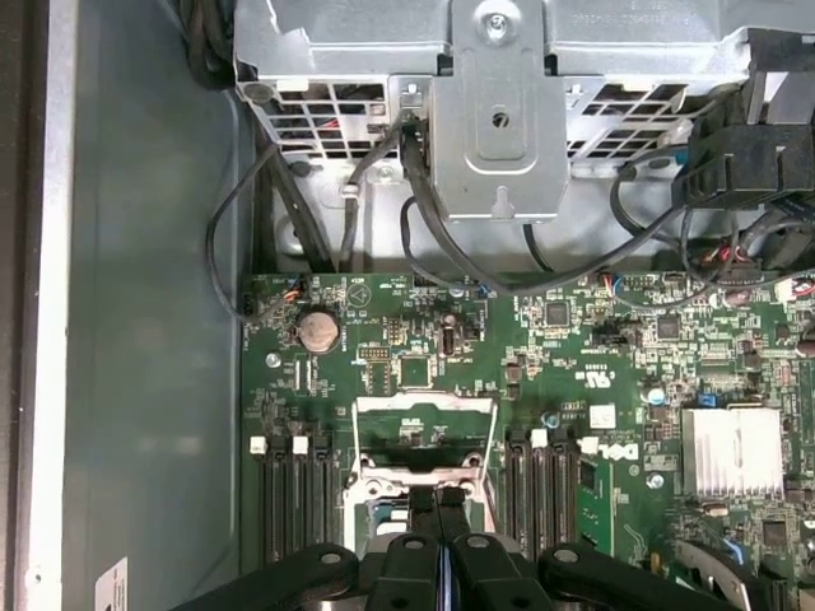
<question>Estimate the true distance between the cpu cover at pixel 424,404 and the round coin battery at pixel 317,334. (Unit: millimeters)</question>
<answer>approx. 65mm</answer>
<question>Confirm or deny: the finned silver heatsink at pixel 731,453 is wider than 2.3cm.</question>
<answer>yes</answer>
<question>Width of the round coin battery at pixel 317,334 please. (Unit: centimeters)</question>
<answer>approx. 2.1cm</answer>
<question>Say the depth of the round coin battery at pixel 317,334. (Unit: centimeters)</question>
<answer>approx. 25.4cm</answer>
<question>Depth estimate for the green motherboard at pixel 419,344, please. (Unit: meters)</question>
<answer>approx. 0.260m</answer>
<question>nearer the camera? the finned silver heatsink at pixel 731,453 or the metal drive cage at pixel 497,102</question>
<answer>the metal drive cage</answer>
